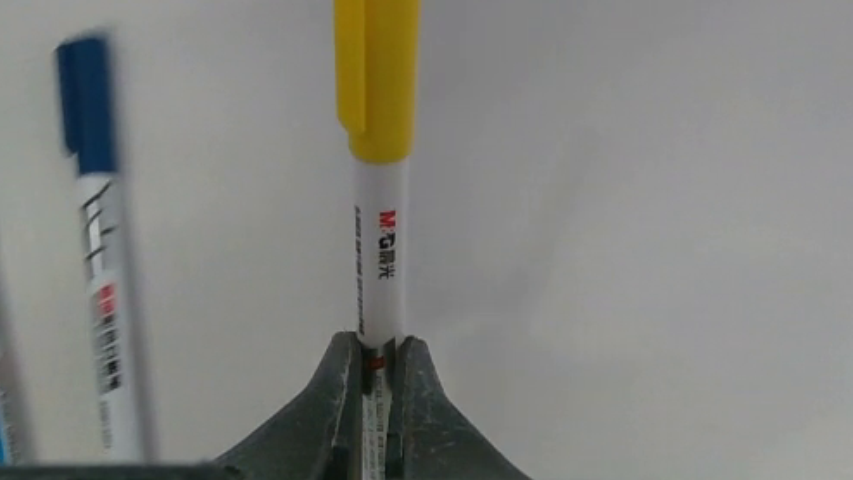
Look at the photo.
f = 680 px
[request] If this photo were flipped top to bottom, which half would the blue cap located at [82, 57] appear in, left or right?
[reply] left
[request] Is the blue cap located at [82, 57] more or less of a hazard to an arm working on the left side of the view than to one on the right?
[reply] more
